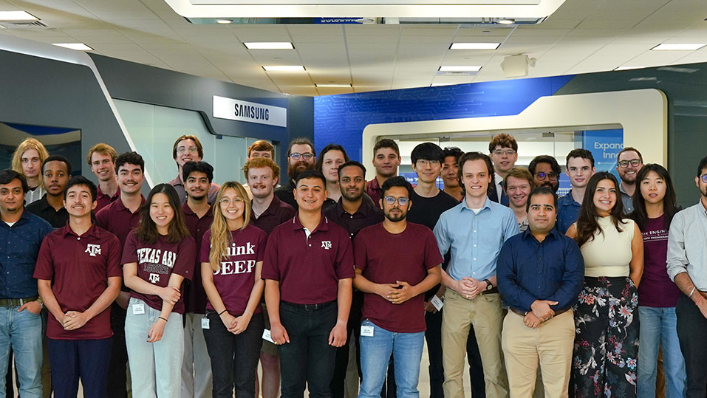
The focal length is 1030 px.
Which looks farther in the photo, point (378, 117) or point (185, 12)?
point (378, 117)

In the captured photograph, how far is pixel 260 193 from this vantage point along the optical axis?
5.60m

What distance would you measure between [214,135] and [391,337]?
23.1ft

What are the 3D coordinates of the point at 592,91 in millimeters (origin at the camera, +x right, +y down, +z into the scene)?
(2454, -1101, 10561)

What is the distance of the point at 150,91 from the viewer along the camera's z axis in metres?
11.1

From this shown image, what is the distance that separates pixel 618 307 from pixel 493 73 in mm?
6910

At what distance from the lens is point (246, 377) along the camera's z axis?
5254mm

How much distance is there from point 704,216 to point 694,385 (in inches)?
34.4

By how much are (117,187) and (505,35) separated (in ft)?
14.3

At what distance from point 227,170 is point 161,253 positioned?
22.5ft

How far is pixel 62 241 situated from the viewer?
5.27 meters

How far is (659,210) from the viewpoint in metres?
5.49

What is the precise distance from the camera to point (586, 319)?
520cm

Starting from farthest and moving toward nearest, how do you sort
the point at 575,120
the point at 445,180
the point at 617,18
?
the point at 575,120, the point at 617,18, the point at 445,180

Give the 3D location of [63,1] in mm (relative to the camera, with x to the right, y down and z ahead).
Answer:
(-2156, -1464, 7757)

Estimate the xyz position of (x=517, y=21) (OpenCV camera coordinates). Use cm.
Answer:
(110, -119, 695)

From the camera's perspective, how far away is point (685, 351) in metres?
5.26

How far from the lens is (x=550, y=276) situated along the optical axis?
197 inches

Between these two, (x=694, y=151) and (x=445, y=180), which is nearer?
(x=445, y=180)

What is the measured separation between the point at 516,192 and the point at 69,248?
2351 mm

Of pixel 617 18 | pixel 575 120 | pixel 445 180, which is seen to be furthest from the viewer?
pixel 575 120

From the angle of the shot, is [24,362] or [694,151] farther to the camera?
[694,151]

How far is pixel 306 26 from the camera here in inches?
332
